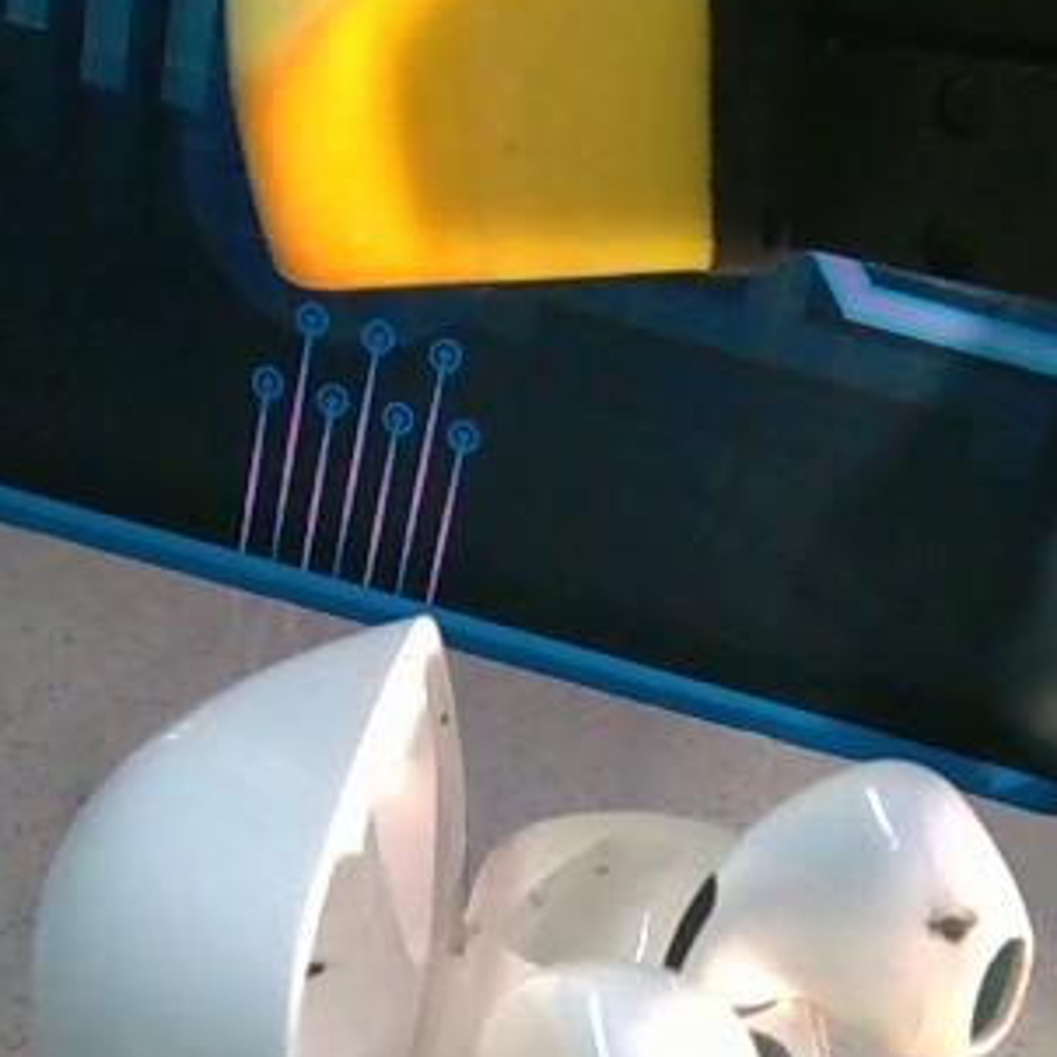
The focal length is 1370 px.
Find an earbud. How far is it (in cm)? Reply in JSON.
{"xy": [869, 897], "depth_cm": 6.8}
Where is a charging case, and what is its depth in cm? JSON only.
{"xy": [264, 985], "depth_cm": 5.5}
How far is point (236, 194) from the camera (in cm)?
69.7
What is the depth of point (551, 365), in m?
0.709
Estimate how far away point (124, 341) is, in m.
0.735
